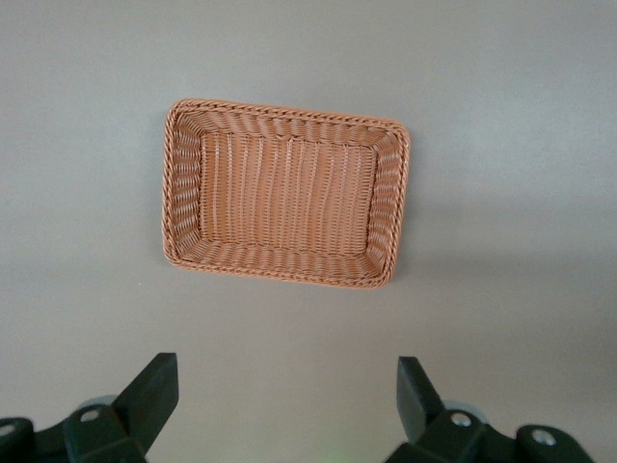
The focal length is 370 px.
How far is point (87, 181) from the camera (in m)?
0.596
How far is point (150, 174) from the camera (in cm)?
59.3
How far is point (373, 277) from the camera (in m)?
0.556
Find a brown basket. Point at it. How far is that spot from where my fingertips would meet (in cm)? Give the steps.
Where the fingertips would meet: pixel (288, 376), depth ≈ 16.4 cm
Brown basket: pixel (283, 193), depth ≈ 59.0 cm
Forward = object depth - fingertip depth = 59.0 - 16.4 = 42.6 cm
Right of the fingertips ≈ -3.3 cm
Down from the fingertips ≈ -12.9 cm
Straight-line distance = √(forward² + right² + down²) = √(42.6² + (-3.3)² + (-12.9)²) = 44.6 cm
